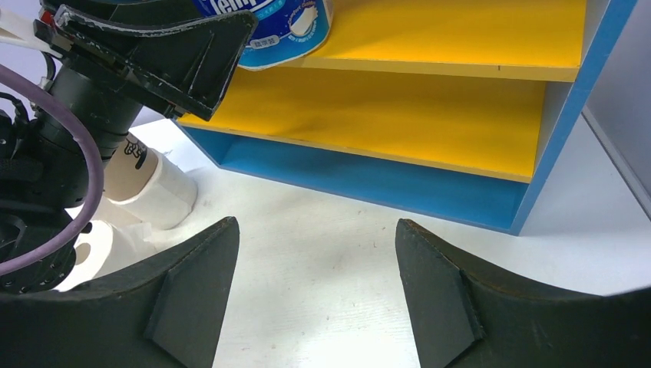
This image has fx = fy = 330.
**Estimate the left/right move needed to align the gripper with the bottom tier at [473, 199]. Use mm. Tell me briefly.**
It's 209mm right.

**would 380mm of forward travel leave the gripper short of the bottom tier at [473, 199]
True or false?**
false

